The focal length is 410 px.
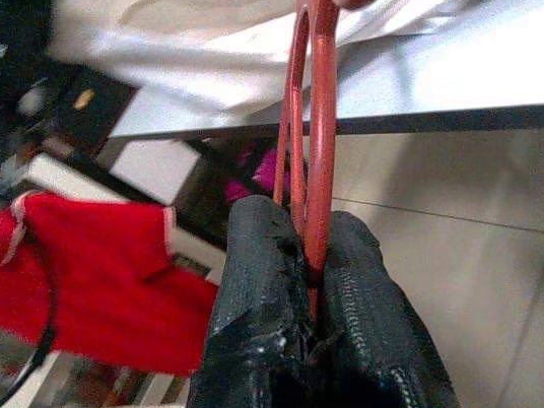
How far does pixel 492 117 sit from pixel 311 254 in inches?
6.03

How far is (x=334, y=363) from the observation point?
61 mm

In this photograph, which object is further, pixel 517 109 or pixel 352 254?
pixel 517 109

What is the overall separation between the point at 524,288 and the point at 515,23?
2.417 feet

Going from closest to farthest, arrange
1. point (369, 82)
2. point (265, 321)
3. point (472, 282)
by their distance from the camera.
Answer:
1. point (265, 321)
2. point (369, 82)
3. point (472, 282)

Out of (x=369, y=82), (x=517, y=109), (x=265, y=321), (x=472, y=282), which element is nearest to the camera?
(x=265, y=321)

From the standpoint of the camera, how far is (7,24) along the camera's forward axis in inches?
6.44

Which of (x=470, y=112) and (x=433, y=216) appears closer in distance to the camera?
(x=470, y=112)

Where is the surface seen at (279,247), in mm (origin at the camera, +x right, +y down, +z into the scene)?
(1, 7, 69)

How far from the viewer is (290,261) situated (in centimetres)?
6.7

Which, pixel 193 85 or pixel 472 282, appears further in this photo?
pixel 472 282

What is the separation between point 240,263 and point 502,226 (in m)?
0.918

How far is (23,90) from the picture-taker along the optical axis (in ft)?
0.612

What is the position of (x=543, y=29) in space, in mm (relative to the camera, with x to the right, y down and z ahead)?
(121, -77, 179)

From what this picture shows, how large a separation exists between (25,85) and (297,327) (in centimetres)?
18.7

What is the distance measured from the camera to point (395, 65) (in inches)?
9.21

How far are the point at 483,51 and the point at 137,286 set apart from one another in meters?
0.595

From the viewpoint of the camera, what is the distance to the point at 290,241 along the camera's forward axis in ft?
0.232

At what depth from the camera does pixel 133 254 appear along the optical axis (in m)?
0.634

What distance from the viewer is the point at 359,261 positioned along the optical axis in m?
0.071

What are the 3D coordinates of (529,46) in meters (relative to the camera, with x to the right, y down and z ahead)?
(0.115, -0.071, 0.180)

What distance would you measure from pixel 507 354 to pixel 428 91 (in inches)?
28.87

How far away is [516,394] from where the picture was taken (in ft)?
2.395
